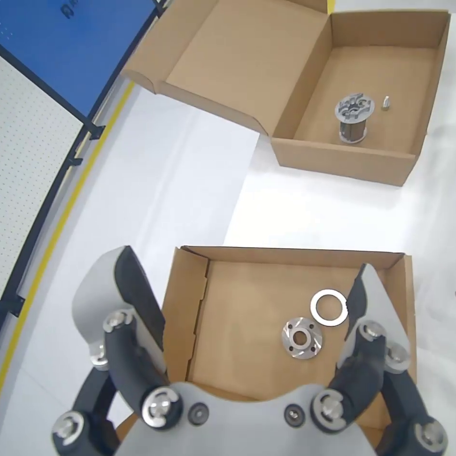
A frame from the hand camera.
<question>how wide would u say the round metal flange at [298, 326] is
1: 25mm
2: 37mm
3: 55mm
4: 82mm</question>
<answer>3</answer>
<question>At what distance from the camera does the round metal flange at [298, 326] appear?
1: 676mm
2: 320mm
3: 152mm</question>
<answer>2</answer>
